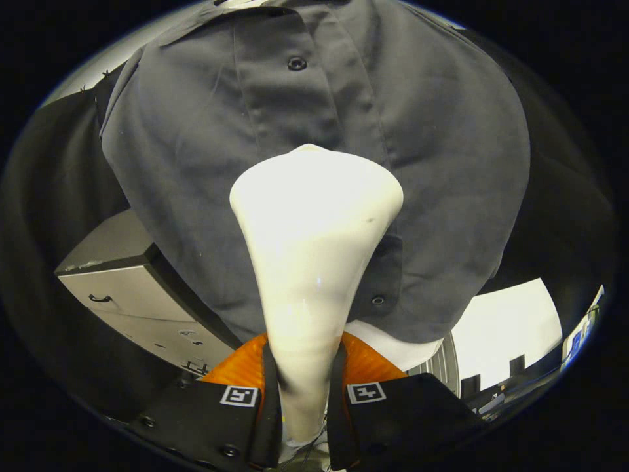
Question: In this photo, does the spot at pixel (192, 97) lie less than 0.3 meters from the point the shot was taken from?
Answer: yep

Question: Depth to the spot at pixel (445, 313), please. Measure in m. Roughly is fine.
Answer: roughly 0.22 meters

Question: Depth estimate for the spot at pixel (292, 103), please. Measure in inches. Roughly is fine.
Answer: roughly 5 inches

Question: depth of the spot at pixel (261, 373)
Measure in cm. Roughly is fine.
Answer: roughly 8 centimeters

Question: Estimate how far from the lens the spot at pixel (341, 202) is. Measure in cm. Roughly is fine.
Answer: roughly 11 centimeters

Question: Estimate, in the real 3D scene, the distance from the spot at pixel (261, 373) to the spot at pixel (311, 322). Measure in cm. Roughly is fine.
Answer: roughly 4 centimeters

